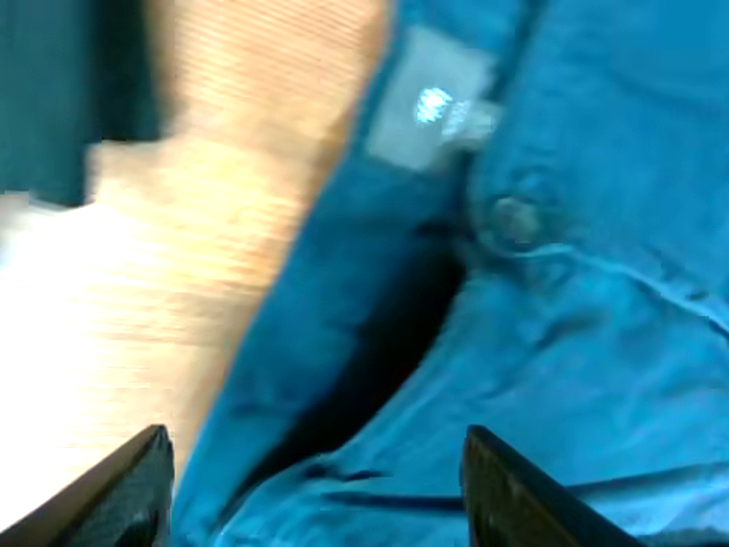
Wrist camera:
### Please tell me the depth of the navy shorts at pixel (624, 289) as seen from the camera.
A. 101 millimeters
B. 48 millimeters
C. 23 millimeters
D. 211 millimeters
D.

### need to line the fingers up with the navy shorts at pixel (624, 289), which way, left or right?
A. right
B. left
A.

